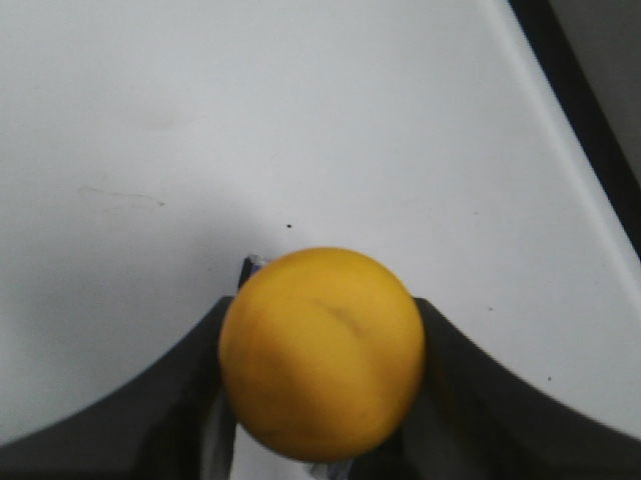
> Which is the closer of the two, the surface at (233, 176) or the surface at (132, 401)?
[a] the surface at (233, 176)
[b] the surface at (132, 401)
b
> Distance of the surface at (183, 384) from the lens?
[a] 2.9 cm
[b] 4.0 cm
[c] 7.9 cm
[d] 5.6 cm
c
> depth of the surface at (417, 32)
[a] 13.8 cm
[b] 20.4 cm
b
> how much farther is the surface at (306, 203) compared to the surface at (160, 442)
[a] 11.6 cm
[b] 105.9 cm
[c] 50.7 cm
[d] 24.2 cm
a
> How far back from the lens is the surface at (333, 97)?
[a] 18.8 cm
[b] 12.6 cm
a
